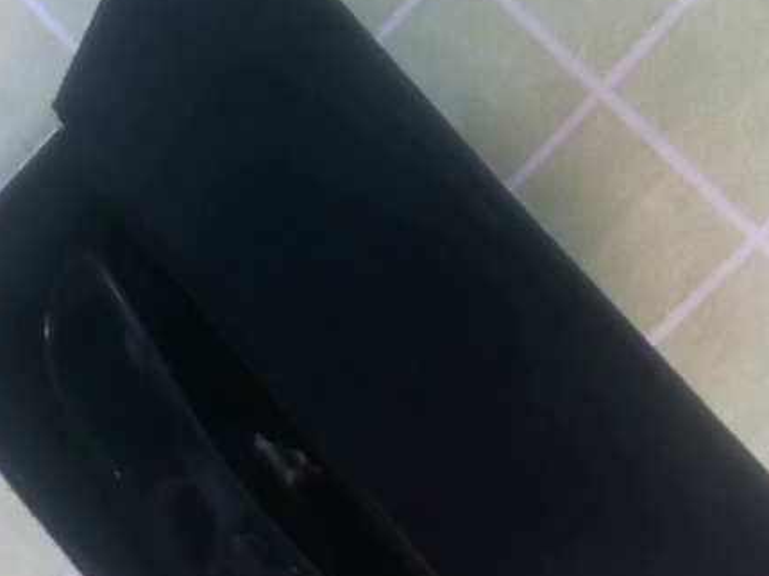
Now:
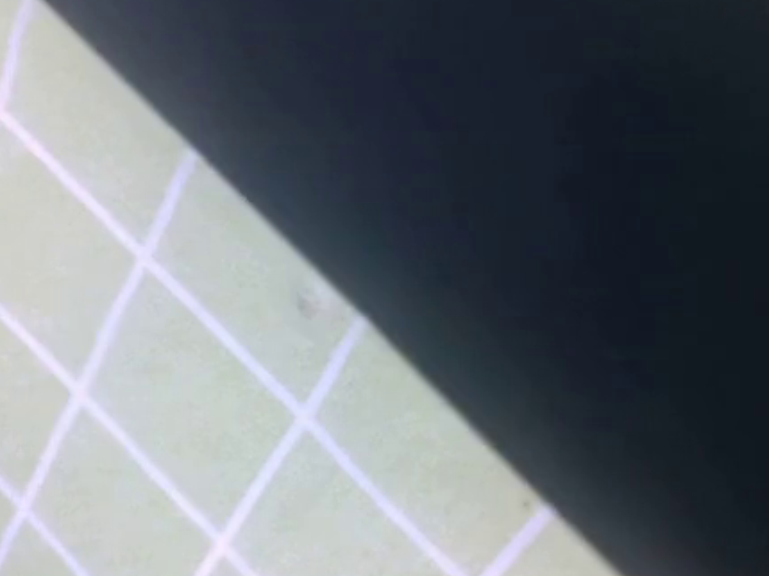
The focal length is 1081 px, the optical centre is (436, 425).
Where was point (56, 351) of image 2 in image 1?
out of view
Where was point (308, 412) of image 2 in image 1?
out of view
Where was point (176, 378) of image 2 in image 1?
out of view
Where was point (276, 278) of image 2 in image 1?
[42, 569]
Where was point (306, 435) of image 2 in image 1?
out of view
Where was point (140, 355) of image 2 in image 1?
out of view
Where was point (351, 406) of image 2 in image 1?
out of view
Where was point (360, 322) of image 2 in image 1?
out of view
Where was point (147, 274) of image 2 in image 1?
out of view
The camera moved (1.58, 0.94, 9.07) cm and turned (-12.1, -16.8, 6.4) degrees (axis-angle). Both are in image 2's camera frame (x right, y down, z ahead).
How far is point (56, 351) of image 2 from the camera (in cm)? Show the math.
In image 1: out of view, so can't triangulate
Depth by eye ≈ 23.8 cm
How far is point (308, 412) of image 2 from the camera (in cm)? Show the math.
In image 1: out of view, so can't triangulate
Depth by eye ≈ 20.8 cm
